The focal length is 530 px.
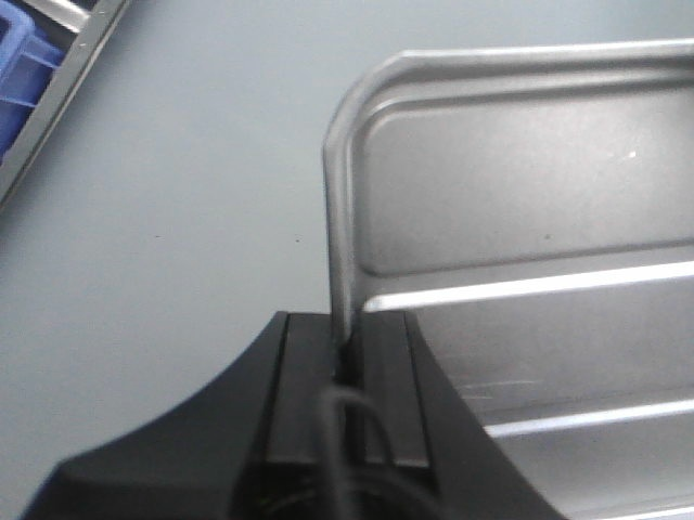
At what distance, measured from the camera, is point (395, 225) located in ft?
0.402

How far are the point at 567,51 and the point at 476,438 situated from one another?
87 millimetres

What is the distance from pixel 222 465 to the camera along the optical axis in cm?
6.0

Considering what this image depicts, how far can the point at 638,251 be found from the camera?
0.455 ft

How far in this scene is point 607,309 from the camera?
0.141m

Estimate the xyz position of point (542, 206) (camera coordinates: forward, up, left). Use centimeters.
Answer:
(13.0, 0.7, -5.0)

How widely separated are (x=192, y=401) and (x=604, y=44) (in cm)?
11.9

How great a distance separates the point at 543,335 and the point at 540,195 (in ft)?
0.125

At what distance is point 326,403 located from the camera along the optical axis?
0.277 feet

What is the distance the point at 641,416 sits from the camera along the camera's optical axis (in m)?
0.153

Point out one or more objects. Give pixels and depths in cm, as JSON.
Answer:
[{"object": "tray", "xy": [521, 184], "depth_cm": 12.8}]

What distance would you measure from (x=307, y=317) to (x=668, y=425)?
4.59 inches

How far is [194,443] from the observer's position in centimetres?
6.5

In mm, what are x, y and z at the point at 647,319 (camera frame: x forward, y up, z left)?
(143, -22, -83)

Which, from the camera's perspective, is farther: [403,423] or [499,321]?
[499,321]

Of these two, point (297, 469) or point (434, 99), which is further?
point (434, 99)

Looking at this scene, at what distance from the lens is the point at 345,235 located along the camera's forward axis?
0.376 ft
